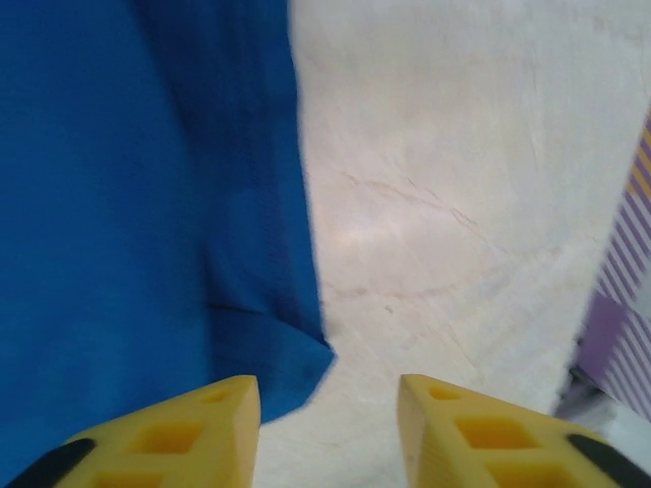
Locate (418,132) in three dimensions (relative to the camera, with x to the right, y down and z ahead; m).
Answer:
(0.037, -0.042, 0.149)

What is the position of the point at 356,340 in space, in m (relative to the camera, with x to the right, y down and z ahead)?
(0.016, 0.043, 0.183)

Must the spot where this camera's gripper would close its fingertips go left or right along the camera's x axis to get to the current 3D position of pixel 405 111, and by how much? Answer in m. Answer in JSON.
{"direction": "right", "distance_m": 0.029}

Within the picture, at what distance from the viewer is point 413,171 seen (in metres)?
0.156

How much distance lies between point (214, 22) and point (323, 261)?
0.290 ft

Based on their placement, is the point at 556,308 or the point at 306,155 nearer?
the point at 306,155

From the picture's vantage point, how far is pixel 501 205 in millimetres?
183

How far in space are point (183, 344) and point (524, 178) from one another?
6.35 inches

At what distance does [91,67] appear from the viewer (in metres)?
0.100

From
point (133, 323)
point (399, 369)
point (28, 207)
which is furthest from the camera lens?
point (399, 369)

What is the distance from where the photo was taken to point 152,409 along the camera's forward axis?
2.92 inches

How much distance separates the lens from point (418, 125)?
0.148 m

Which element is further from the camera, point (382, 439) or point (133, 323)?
point (382, 439)

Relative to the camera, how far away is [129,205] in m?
0.116

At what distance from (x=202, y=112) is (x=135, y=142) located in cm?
2.1

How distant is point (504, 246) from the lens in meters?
0.196

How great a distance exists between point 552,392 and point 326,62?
0.933 ft

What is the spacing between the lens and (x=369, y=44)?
0.419 ft

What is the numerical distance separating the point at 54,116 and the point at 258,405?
8.9 cm

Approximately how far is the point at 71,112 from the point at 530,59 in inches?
6.32

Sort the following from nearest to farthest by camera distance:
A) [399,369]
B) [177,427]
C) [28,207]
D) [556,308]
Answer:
1. [177,427]
2. [28,207]
3. [399,369]
4. [556,308]

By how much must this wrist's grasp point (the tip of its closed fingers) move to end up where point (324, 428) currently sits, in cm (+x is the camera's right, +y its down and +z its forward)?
(0.1, 5.7, 10.8)

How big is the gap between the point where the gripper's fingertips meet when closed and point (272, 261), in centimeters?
6.3

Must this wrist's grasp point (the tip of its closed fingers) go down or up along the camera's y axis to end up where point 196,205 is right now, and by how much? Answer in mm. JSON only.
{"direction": "up", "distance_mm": 48}

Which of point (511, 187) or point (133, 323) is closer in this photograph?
point (133, 323)

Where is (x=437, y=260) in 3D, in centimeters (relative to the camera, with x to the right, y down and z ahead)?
(5.3, 0.7, 18.2)

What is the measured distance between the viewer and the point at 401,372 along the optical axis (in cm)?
20.6
